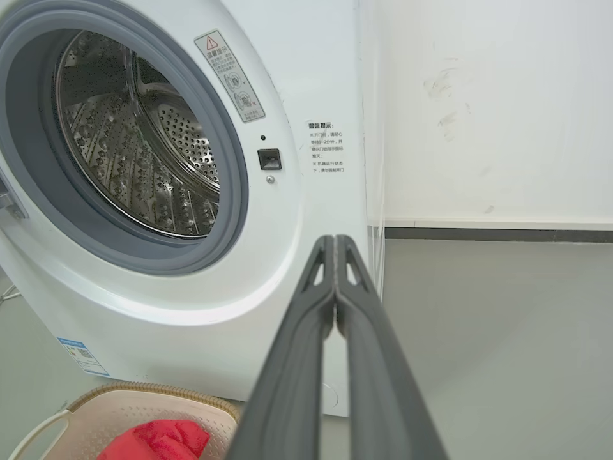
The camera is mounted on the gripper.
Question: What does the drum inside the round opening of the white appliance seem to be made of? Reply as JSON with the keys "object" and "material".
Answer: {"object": "drum", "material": "metal"}

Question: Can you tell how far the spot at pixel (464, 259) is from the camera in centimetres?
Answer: roughly 88.4 cm

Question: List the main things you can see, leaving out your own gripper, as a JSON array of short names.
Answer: ["washing machine", "basket", "red fabric", "wall", "floor", "stickers"]

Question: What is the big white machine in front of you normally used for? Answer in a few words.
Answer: Washing clothes

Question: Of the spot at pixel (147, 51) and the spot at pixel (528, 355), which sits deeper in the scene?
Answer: the spot at pixel (528, 355)

